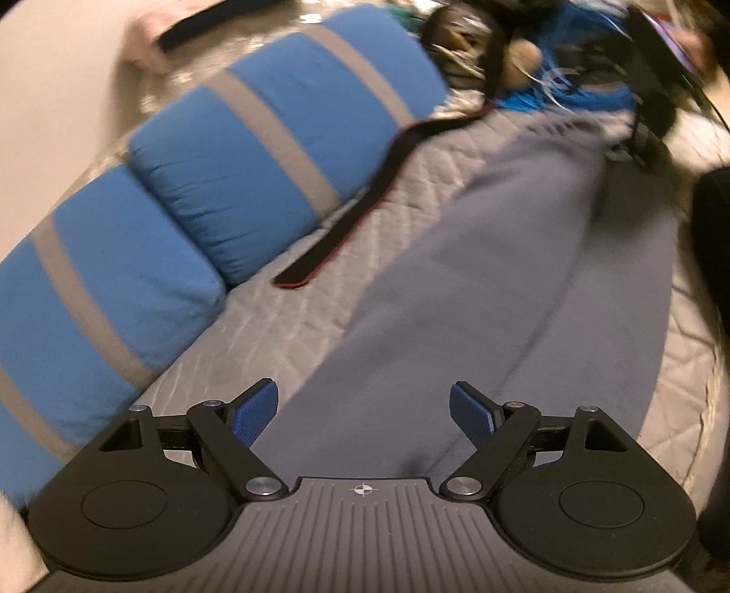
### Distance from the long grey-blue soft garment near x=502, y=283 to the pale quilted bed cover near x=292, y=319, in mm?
240 millimeters

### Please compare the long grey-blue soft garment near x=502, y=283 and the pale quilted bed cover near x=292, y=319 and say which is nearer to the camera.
The long grey-blue soft garment

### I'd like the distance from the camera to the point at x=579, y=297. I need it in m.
0.225 meters

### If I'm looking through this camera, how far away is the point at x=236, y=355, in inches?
15.2 inches

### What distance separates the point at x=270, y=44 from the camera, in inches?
18.2 inches

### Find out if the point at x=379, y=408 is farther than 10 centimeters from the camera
Yes

